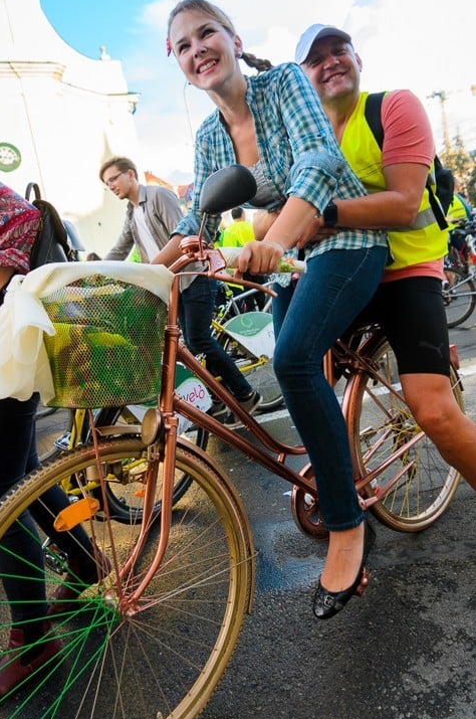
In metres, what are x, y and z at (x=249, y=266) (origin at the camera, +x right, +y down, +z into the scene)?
(0.03, -0.24, 1.47)

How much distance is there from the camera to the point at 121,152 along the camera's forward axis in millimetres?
22786

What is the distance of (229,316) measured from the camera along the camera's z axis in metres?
5.30

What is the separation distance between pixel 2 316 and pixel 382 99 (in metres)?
1.58

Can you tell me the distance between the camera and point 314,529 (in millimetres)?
2080

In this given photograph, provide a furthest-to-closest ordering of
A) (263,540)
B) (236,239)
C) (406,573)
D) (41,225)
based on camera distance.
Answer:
(236,239) → (263,540) → (406,573) → (41,225)

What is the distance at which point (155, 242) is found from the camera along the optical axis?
4144 millimetres

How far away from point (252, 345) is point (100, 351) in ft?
9.98

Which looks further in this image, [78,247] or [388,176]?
[78,247]

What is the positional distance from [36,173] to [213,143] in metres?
19.9

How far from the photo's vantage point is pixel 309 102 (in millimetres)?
1739

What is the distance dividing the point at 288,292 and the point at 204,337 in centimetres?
146

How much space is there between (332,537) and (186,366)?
769 millimetres

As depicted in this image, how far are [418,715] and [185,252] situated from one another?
139 centimetres

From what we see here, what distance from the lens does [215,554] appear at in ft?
7.17

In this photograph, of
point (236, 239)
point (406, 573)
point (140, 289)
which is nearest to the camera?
point (140, 289)

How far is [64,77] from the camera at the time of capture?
70.4 feet

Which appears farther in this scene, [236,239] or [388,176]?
[236,239]

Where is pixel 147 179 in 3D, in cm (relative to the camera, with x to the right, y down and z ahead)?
(-422, -833, 2651)

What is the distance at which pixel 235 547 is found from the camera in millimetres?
1606

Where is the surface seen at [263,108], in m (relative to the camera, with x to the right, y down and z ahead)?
(0.08, -0.81, 1.86)

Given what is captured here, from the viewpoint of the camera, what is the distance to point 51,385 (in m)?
1.33

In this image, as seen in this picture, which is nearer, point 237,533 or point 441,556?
point 237,533
